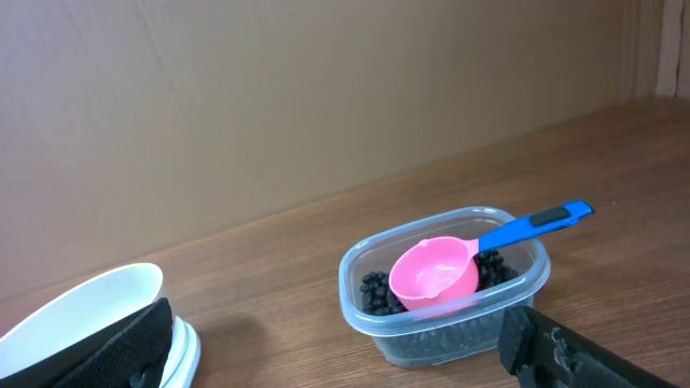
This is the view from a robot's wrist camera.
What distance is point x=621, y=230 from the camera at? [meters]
Around 0.345 meters

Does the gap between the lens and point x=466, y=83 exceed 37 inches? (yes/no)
No

